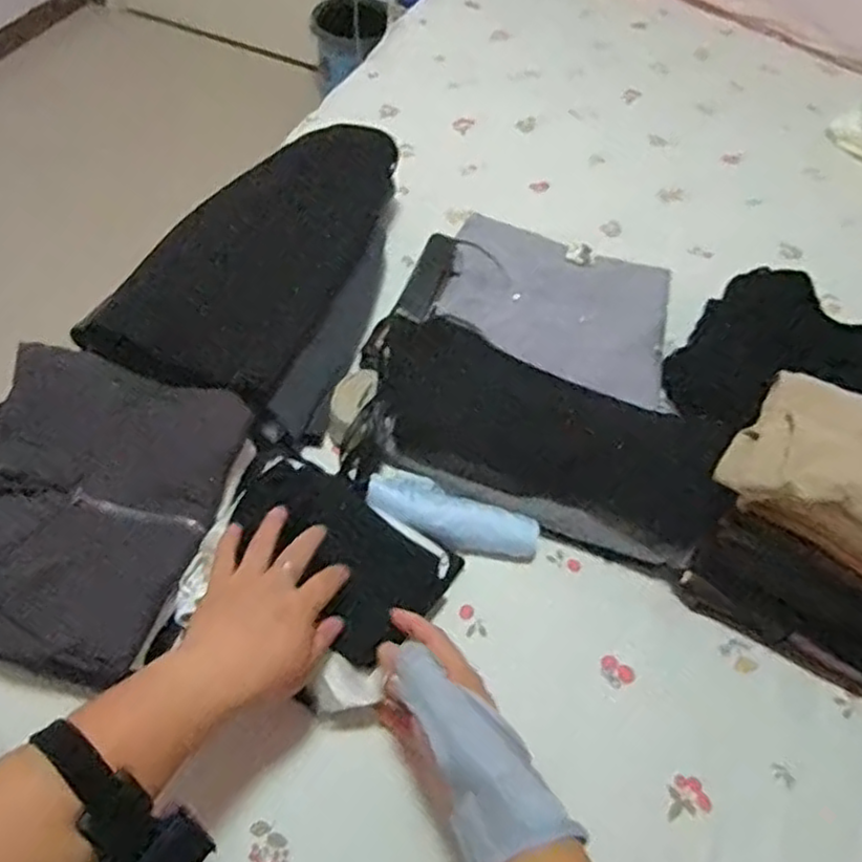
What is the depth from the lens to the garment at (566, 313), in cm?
82.8
